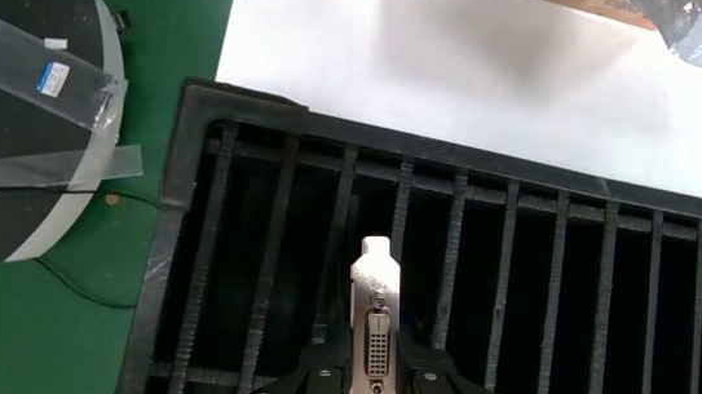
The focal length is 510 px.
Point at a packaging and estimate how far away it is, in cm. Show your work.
Pixel: (4, 57)
Edges: (31, 101), (54, 51)
Size in the image = sqrt((54 - 31)^2 + (101 - 51)^2) = 55 px
Physical size ≈ 9.1 cm
Distance from the camera = focal length * physical size / size in the image = 510 * 9.1 / 55 = 84.4 cm
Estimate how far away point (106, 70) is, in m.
0.85
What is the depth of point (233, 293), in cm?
34.1
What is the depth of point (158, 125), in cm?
110.0
